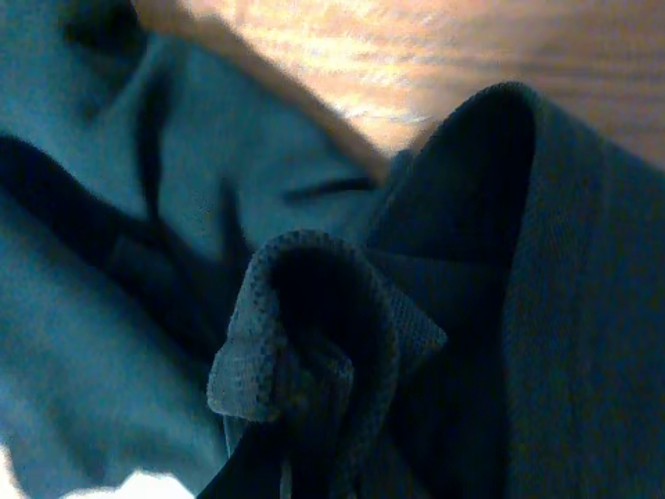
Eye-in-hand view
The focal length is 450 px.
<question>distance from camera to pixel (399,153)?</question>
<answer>roughly 15.7 cm</answer>
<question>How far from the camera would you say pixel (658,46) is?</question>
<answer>roughly 13.2 cm</answer>
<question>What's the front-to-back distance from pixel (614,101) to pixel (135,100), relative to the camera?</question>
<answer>roughly 3.4 cm</answer>
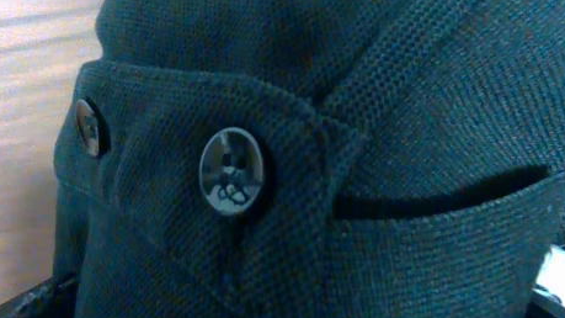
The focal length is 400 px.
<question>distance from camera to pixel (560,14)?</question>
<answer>roughly 6.0 cm</answer>
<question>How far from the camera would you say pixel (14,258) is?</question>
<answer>roughly 11.6 cm</answer>
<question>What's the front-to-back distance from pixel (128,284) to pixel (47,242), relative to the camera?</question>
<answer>roughly 4.5 cm</answer>
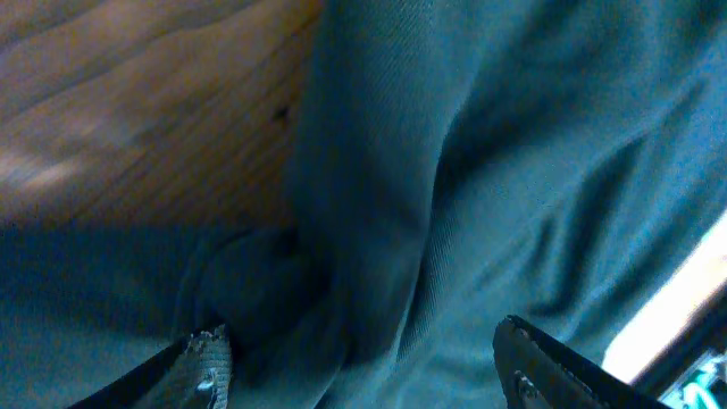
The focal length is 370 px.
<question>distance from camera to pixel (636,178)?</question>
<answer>roughly 19.5 cm</answer>
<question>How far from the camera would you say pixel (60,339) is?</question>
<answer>roughly 11.5 cm</answer>
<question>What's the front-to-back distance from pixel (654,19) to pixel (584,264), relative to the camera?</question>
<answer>roughly 4.9 cm</answer>
